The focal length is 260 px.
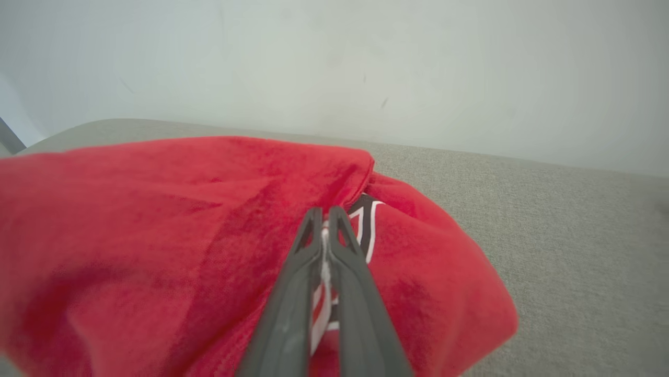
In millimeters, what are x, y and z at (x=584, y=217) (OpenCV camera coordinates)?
(191, 7, 186)

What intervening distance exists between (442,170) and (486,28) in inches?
8.39

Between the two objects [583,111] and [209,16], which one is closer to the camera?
[583,111]

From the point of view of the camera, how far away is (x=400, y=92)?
1.262 ft

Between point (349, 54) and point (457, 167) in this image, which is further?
point (349, 54)

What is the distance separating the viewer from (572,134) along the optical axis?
346mm

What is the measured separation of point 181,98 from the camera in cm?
51.1

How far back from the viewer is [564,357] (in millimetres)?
118

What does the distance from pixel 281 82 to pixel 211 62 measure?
0.138 m

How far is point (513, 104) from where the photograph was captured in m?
0.348

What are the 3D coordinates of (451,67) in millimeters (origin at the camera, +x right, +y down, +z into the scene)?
(160, -194, 344)

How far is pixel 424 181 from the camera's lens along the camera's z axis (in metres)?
0.235

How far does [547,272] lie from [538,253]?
1.5cm

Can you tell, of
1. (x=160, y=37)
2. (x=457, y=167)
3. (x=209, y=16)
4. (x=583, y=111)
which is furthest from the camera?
(x=160, y=37)

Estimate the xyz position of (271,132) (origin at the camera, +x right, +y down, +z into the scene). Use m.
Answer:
(-0.127, -0.147, 0.492)

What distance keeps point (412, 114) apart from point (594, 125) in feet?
0.813

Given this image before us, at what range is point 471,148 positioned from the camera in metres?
0.403

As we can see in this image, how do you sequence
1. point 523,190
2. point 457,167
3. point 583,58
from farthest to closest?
point 583,58 > point 457,167 > point 523,190

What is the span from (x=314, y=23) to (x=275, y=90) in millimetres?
128

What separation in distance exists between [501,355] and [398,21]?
38.3 centimetres

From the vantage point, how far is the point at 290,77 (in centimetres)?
42.0

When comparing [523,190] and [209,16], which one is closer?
[523,190]

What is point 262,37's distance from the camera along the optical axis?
393mm
